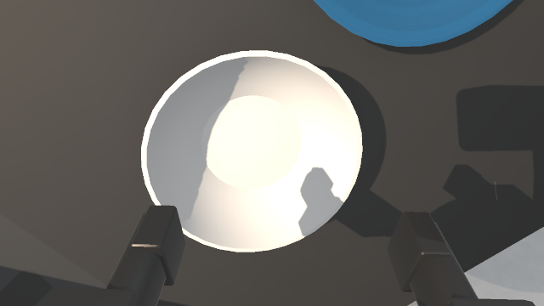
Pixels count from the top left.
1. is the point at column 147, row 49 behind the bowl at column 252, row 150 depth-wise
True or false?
False
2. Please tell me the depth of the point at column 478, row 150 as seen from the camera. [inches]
Approximately 10.0in
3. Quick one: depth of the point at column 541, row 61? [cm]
Approximately 22.8cm
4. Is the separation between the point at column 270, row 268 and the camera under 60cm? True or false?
True
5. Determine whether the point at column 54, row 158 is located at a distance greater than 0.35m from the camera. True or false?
False
